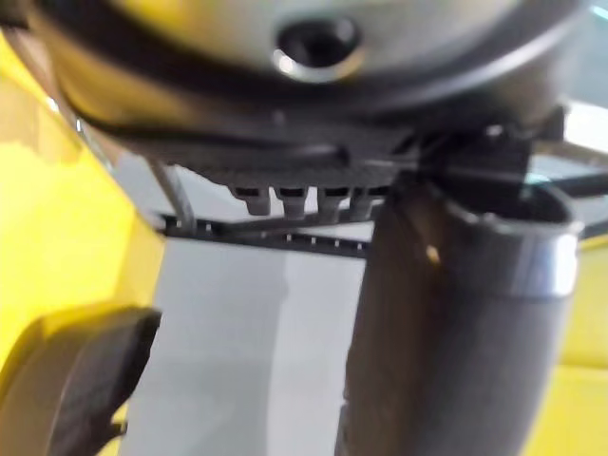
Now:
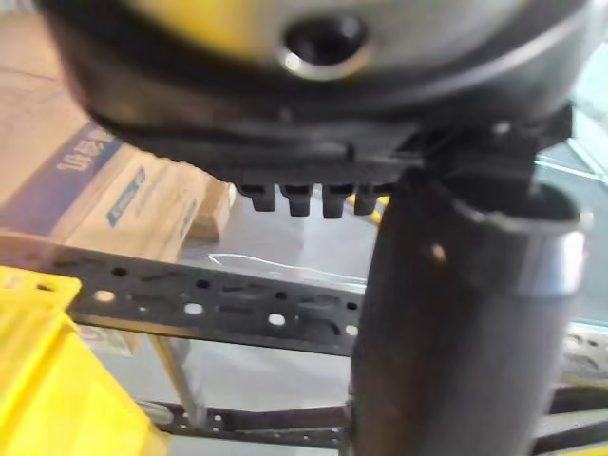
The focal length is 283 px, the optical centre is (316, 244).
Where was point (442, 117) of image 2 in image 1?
on the gripper
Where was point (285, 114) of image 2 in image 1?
moved
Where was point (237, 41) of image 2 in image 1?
moved
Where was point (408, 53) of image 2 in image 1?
moved
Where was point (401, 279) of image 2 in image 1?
on the gripper
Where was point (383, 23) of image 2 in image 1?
moved
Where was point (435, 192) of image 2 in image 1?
on the gripper
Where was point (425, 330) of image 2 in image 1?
on the gripper
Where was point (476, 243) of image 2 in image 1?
on the gripper
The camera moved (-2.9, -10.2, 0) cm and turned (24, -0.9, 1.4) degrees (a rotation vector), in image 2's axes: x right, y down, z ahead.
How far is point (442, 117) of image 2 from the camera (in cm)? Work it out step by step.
Same point in image 1: it moves with the camera, so can't triangulate
Estimated depth ≈ 4.7 cm
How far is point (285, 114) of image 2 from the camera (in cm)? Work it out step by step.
Same point in image 1: it moved, so can't triangulate
Estimated depth ≈ 4.7 cm
